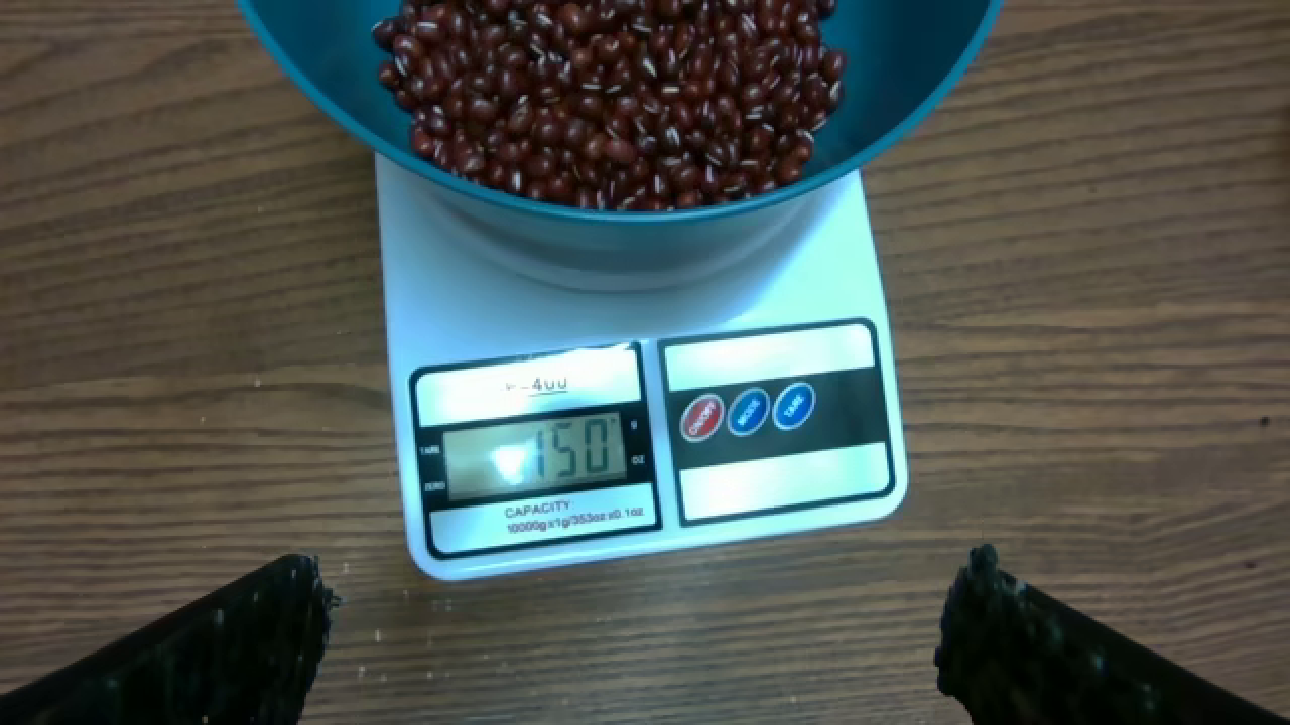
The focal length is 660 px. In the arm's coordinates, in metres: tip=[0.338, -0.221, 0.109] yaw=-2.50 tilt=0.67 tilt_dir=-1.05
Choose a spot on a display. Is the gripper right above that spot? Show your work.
Display: pixel (539, 454)
Going straight down, the gripper lands at: (611, 549)
Error right in the image ≈ -0.022 m
Error up in the image ≈ 0.026 m
Image right, in the arm's axes = (cos(yaw), sin(yaw)) = (cos(-2.50), sin(-2.50)) = (-0.801, -0.598)
Image up, in the arm's axes = (-sin(yaw), cos(yaw)) = (0.598, -0.801)
Move = error right × image right + error up × image up = -0.022 × (-0.801, -0.598) + 0.026 × (0.598, -0.801) = (0.033, -0.008) m
Target = tip + move = (0.338, -0.221) + (0.033, -0.008) = (0.371, -0.229) m
Distance to move = √(0.033² + (-0.008)²) = 0.034 m
Lined up (within 0.02 m)? 0.034 ≥ 0.02, so no
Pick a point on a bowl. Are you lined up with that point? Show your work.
Bowl: pixel (912, 41)
Going straight down, the gripper lands at: (611, 549)
Error right in the image ≈ 0.067 m
Error up in the image ≈ 0.123 m
Image right, in the arm's axes = (cos(yaw), sin(yaw)) = (cos(-2.50), sin(-2.50)) = (-0.801, -0.598)
Image up, in the arm's axes = (-sin(yaw), cos(yaw)) = (0.598, -0.801)
Move = error right × image right + error up × image up = 0.067 × (-0.801, -0.598) + 0.123 × (0.598, -0.801) = (0.020, -0.139) m
Target = tip + move = (0.338, -0.221) + (0.020, -0.139) = (0.358, -0.360) m
Distance to move = √(0.020² + (-0.139)²) = 0.140 m
Lined up (within 0.02 m)? 0.140 ≥ 0.02, so no
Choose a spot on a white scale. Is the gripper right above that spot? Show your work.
White scale: pixel (648, 421)
Going straight down, the gripper lands at: (611, 549)
Error right in the image ≈ 0.010 m
Error up in the image ≈ 0.036 m
Image right, in the arm's axes = (cos(yaw), sin(yaw)) = (cos(-2.50), sin(-2.50)) = (-0.801, -0.598)
Image up, in the arm's axes = (-sin(yaw), cos(yaw)) = (0.598, -0.801)
Move = error right × image right + error up × image up = 0.010 × (-0.801, -0.598) + 0.036 × (0.598, -0.801) = (0.014, -0.035) m
Target = tip + move = (0.338, -0.221) + (0.014, -0.035) = (0.352, -0.256) m
Distance to move = √(0.014² + (-0.035)²) = 0.038 m
Lined up (within 0.02 m)? 0.038 ≥ 0.02, so no
